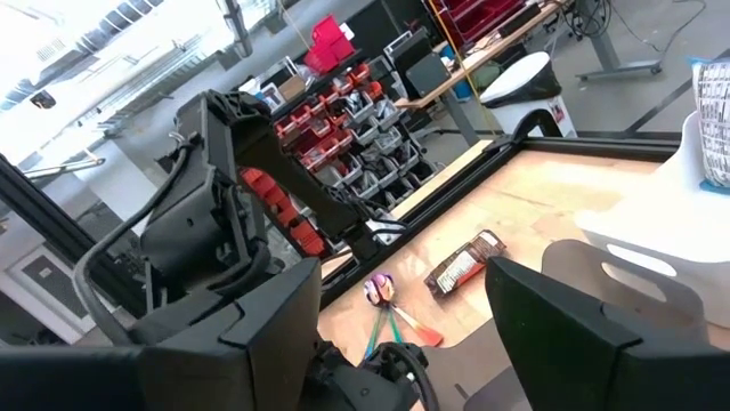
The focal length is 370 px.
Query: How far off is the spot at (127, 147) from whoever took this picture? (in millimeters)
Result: 4615 millimeters.
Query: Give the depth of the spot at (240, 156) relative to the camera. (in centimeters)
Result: 47.4 centimeters.
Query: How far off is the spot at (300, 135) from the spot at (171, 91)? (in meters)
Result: 3.139 meters.
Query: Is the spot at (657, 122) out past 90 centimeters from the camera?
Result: Yep.
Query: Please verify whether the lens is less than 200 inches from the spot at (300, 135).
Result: Yep.
